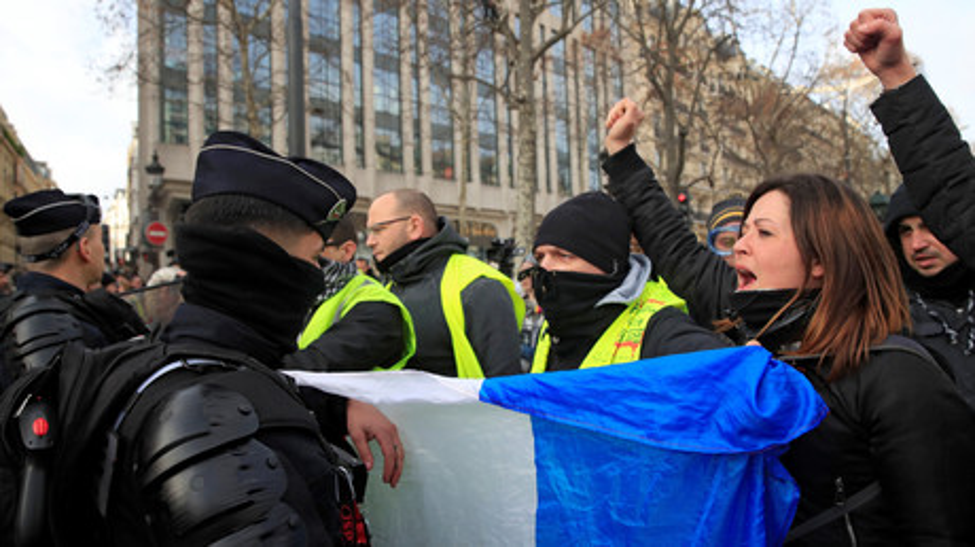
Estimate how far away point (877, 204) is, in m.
6.773
